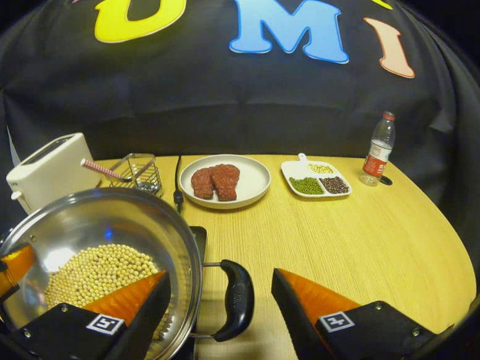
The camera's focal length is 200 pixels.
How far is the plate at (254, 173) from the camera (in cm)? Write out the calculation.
Real size ≈ 20.3 cm
Opposite edges: (179, 181), (270, 181)
Size in the image = 270 - 179 = 91 px
Distance = focal length × real size / size in the image = 200 × 20.3 / 91 = 44.6 cm
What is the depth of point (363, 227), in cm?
31.2
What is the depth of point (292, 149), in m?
0.562
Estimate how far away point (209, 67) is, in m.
0.427
